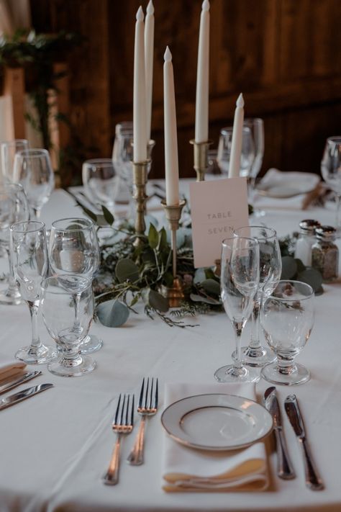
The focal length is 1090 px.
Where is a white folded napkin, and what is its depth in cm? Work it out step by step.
Pixel: (211, 462)
Edge pixels: (174, 383), (230, 490)
Size in the image = √((230 - 174)² + (490 - 383)²) = 121 px
Physical size ≈ 15.7 cm
Depth = focal length · physical size / size in the image = 1090 · 15.7 / 121 = 141.4 cm
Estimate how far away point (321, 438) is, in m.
1.517
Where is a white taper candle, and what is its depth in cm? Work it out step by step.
Pixel: (170, 133)
Edge pixels: (167, 47), (172, 205)
Size in the image = √((172 - 167)² + (205 - 47)²) = 158 px
Physical size ≈ 27.3 cm
Depth = focal length · physical size / size in the image = 1090 · 27.3 / 158 = 188.3 cm
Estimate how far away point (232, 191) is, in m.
1.979
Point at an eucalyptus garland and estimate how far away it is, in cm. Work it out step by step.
Pixel: (155, 271)
Edge pixels: (99, 271), (319, 278)
Size in the image = √((319 - 99)² + (278 - 271)²) = 220 px
Physical size ≈ 40.4 cm
Depth = focal length · physical size / size in the image = 1090 · 40.4 / 220 = 200.2 cm
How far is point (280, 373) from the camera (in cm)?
169.0
